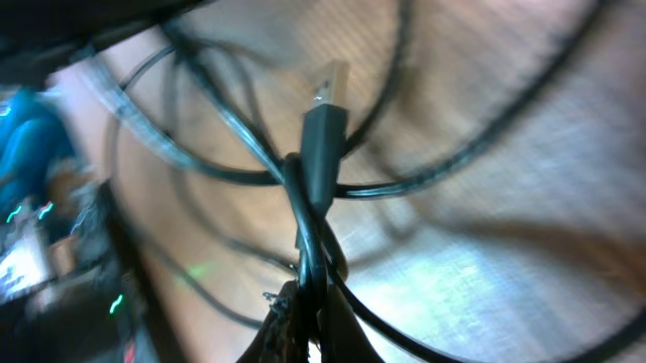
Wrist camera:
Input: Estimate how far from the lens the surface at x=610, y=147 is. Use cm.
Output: 8.1
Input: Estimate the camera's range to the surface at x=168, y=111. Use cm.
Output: 25.1
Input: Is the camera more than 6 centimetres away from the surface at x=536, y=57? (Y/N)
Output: Y
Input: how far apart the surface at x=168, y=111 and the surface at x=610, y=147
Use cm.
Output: 25.8
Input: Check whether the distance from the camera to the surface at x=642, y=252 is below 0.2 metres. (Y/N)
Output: Y
